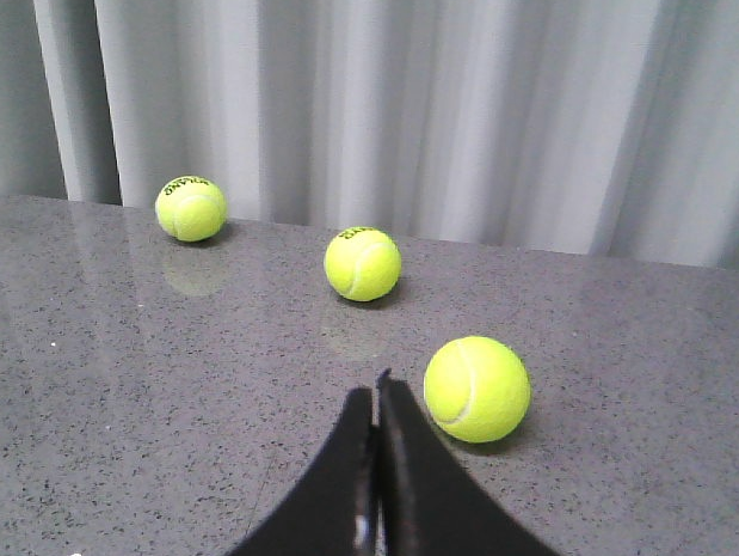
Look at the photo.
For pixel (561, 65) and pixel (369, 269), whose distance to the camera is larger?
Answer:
pixel (561, 65)
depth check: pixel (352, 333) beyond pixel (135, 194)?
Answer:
No
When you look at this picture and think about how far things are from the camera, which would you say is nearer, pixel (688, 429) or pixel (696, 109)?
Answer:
Pixel (688, 429) is closer.
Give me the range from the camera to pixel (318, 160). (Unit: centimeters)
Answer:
Roughly 68.6 centimeters from the viewpoint.
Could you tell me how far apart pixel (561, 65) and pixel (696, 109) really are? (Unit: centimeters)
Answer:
About 15.0 centimeters apart.
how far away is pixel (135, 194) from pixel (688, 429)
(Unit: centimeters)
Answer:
Somewhere around 60.8 centimeters.
